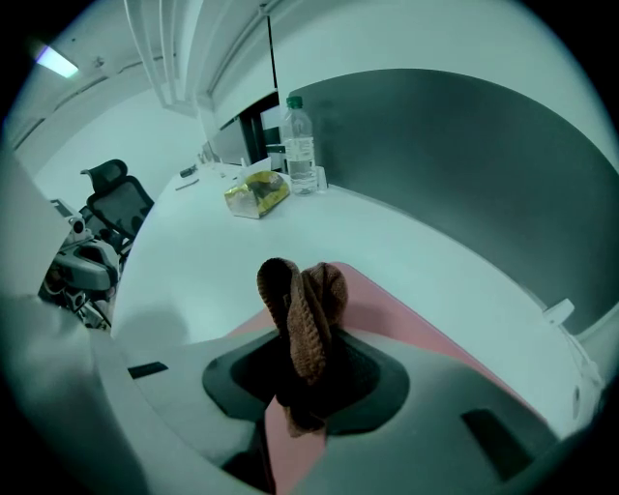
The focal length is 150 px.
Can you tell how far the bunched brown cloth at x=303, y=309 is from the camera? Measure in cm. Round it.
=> I'd estimate 7 cm.
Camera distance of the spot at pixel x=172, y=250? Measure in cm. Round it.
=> It's about 26 cm away.
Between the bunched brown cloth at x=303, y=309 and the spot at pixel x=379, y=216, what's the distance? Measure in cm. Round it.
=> ~26 cm
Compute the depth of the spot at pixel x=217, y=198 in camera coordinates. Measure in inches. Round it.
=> Estimated at 17 in.
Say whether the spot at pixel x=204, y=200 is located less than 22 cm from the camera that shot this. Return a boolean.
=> false
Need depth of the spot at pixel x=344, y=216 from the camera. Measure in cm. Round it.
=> 27 cm.
